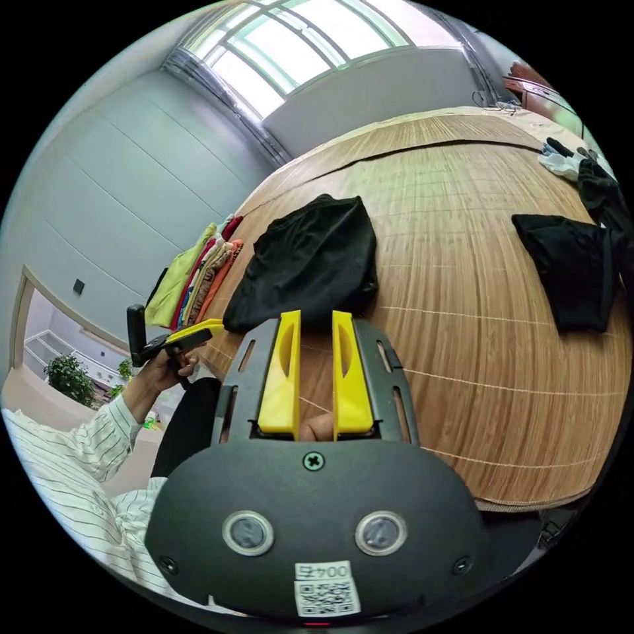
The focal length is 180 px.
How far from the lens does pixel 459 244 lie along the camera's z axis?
19.8 centimetres

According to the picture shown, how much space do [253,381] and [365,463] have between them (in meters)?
0.054

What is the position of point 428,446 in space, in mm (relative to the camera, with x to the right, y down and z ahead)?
(101, 114, 129)

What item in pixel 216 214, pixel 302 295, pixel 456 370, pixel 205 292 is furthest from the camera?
pixel 216 214

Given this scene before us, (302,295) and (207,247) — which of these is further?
(207,247)

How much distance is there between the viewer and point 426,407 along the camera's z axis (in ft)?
0.484

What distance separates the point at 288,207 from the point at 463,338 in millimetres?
661

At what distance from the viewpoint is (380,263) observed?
0.258 meters

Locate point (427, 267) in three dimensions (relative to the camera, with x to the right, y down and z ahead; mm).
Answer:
(143, -71, 212)

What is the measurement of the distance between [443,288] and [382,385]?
0.596 feet

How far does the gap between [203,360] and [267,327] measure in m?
0.438

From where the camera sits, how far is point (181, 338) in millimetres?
279

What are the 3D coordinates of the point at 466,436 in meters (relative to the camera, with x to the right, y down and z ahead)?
(0.132, 0.102, 0.114)

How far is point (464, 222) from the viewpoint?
204 millimetres

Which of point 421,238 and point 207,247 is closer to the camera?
point 421,238

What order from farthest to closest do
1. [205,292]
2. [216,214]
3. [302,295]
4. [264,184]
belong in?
1. [216,214]
2. [264,184]
3. [205,292]
4. [302,295]

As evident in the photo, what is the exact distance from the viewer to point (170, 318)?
0.476m

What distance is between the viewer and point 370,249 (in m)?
0.260

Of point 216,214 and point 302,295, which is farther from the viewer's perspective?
point 216,214

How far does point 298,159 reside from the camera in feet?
3.805

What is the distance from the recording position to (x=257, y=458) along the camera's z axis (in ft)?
0.145

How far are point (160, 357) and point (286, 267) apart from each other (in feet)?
0.994

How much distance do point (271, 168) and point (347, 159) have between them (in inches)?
76.44
